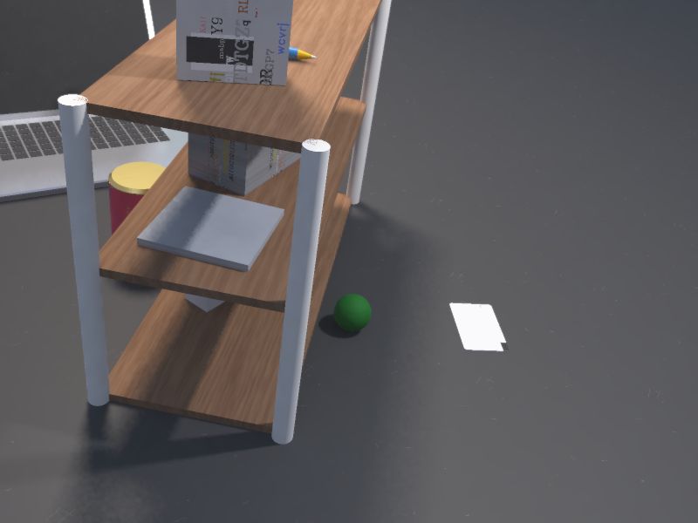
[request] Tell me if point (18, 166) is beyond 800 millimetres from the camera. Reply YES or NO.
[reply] YES
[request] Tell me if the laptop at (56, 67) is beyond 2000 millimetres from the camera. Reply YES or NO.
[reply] NO
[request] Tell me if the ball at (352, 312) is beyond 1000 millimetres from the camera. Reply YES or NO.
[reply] NO
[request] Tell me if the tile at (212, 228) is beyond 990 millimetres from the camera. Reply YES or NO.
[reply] NO
